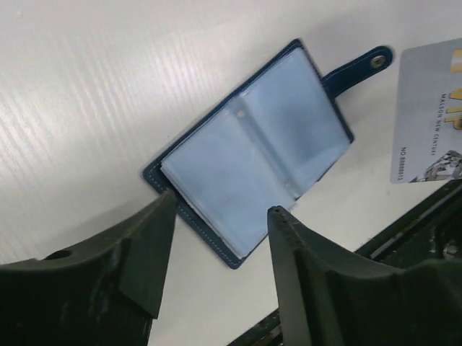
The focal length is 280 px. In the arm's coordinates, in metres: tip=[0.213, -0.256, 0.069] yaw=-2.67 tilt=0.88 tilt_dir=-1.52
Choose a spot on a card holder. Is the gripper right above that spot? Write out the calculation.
Card holder: at (271, 138)
Spot straight below the gripper: (191, 198)
Error right in the picture ≈ 0.061 m
Error up in the picture ≈ 0.041 m
Picture right, in the arm's axes = (cos(yaw), sin(yaw)) = (cos(-2.67), sin(-2.67)) = (-0.891, -0.454)
Picture up, in the arm's axes = (-sin(yaw), cos(yaw)) = (0.454, -0.891)
Move = error right × picture right + error up × picture up = 0.061 × (-0.891, -0.454) + 0.041 × (0.454, -0.891) = (-0.036, -0.064) m
Goal = tip + move = (0.213, -0.256) + (-0.036, -0.064) = (0.177, -0.320) m
Length of the move = √((-0.036)² + (-0.064)²) = 0.073 m
Lined up (within 0.02 m)? 0.073 ≥ 0.02, so no
